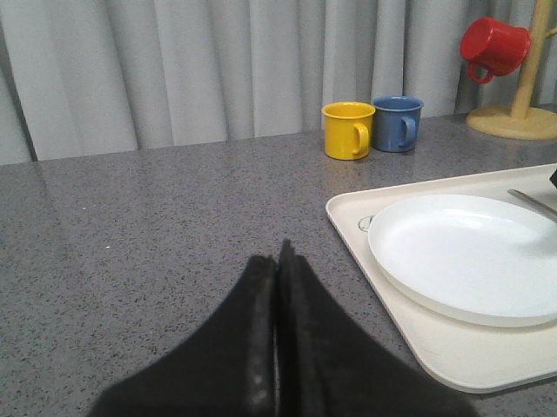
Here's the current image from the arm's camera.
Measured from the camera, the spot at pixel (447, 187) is 54.2 cm away.
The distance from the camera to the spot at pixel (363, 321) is 34.5 cm.
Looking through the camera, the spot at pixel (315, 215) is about 49.9 cm away.
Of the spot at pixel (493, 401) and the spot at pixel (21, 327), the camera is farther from the spot at pixel (21, 327).
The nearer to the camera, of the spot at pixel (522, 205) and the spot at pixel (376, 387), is the spot at pixel (376, 387).
